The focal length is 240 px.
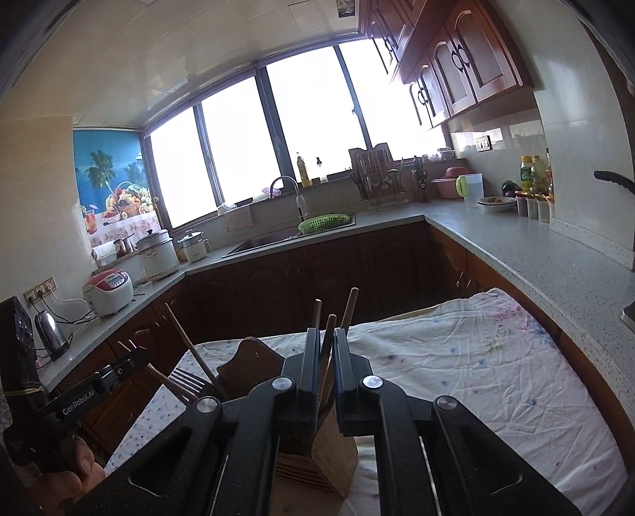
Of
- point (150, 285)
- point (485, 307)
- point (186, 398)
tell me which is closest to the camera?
point (186, 398)

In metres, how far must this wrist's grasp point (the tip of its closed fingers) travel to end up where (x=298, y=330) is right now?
1.327

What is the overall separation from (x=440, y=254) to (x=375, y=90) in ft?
4.633

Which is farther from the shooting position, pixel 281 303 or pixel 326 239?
pixel 281 303

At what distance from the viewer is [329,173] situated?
1.717m

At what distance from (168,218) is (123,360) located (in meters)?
2.381

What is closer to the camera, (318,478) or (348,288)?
(318,478)

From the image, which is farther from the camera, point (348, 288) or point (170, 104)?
point (170, 104)

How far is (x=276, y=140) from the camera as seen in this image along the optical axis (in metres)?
1.690

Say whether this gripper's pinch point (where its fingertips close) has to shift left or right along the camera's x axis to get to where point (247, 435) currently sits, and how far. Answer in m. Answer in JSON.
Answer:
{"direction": "left", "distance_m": 0.020}

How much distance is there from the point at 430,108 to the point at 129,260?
2254 mm

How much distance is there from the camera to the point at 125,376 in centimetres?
14.3

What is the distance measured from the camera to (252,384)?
0.701ft

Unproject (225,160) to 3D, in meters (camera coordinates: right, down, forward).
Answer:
(-0.820, -0.950, 1.805)

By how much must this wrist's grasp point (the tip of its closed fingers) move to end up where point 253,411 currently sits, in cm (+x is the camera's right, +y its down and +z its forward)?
(-2.1, 0.4, -6.9)

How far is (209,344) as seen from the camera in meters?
0.551

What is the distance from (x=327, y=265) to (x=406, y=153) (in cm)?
111.4

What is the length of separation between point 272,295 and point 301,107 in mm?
1431

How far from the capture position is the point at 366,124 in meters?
1.580

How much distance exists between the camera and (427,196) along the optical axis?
4.612 ft

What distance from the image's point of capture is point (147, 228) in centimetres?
178.1

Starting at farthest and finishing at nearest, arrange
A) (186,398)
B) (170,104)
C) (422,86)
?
(170,104), (422,86), (186,398)

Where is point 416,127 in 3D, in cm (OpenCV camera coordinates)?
(68.9, -105.6, 146.5)

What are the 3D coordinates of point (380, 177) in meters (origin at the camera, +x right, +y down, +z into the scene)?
(0.351, -0.568, 1.364)

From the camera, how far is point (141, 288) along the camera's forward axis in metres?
1.257

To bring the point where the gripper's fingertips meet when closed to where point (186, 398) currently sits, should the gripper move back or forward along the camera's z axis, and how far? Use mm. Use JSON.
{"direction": "forward", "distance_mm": 72}

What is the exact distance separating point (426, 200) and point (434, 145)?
1.935 ft
